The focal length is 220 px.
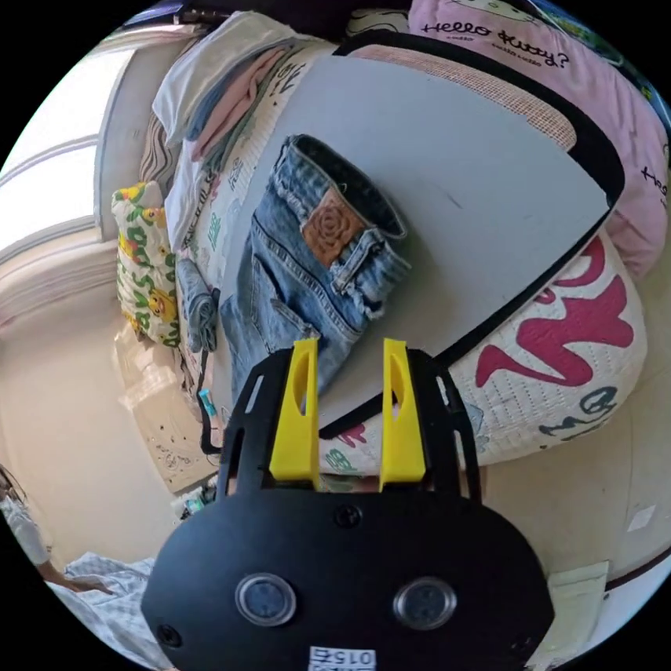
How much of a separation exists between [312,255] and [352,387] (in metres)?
0.167

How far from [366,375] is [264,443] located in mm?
199

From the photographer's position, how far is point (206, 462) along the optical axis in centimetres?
142.0

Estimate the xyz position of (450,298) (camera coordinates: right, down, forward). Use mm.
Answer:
(95, -32, 166)

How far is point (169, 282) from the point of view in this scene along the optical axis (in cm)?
97.9

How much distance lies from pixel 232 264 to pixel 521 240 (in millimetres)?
487

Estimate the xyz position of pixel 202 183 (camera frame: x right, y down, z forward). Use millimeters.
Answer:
(-358, -404, 447)

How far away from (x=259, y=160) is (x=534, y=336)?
450 millimetres

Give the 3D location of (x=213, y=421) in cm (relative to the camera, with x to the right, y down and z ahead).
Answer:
(-76.7, 52.1, 118.7)

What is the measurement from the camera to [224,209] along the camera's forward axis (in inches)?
16.91

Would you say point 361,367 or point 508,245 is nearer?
point 508,245

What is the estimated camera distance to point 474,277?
14.8 centimetres

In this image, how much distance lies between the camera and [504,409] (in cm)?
15.3

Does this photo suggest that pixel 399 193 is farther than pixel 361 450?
No

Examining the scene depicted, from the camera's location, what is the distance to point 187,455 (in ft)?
4.537

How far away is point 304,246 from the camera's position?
0.202 meters

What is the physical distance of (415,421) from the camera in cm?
7.1

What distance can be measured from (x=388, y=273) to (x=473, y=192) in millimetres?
96

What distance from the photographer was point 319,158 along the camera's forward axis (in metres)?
0.161

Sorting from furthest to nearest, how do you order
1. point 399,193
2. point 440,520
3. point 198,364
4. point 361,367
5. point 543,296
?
point 198,364
point 361,367
point 399,193
point 543,296
point 440,520

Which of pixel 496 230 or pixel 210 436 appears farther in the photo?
pixel 210 436

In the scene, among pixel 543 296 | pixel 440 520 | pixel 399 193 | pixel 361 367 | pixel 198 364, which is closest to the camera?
pixel 440 520

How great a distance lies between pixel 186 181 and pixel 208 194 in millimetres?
95
